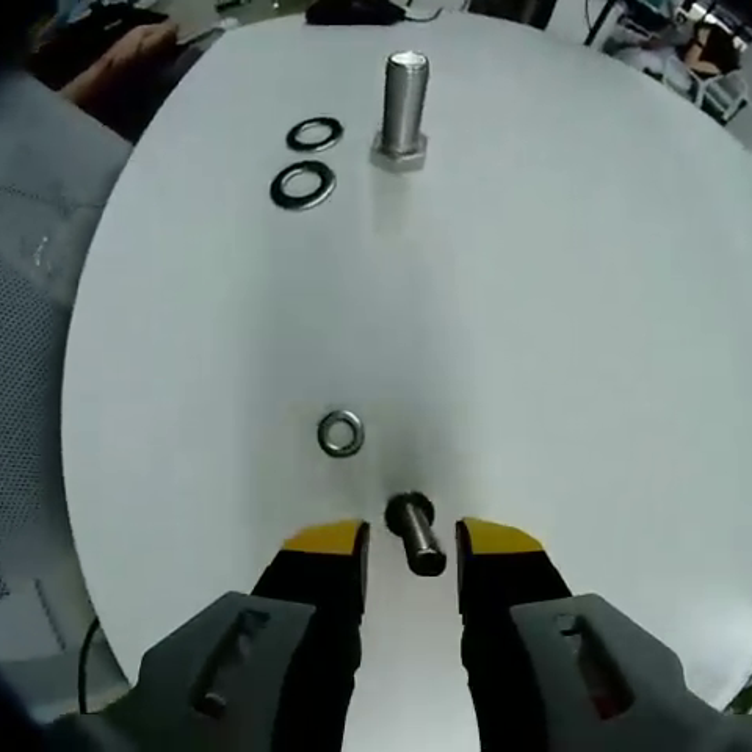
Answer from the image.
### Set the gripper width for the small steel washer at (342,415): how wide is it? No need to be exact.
About 18 millimeters.

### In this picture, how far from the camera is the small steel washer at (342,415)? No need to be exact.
135 millimeters.

